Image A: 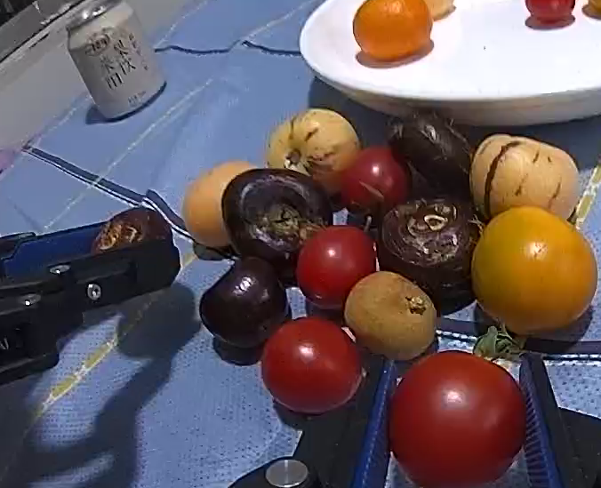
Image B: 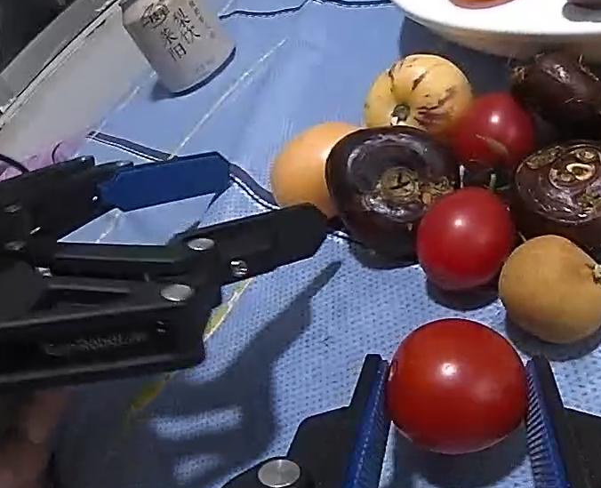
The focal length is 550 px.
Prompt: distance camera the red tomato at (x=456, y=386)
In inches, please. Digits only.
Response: 4.1

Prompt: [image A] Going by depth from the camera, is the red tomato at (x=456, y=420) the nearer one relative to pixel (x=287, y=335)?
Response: Yes.

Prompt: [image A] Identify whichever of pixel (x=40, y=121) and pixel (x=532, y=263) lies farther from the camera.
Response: pixel (x=40, y=121)

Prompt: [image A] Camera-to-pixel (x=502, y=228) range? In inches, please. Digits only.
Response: 6.0

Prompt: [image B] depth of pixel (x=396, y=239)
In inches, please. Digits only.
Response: 6.8

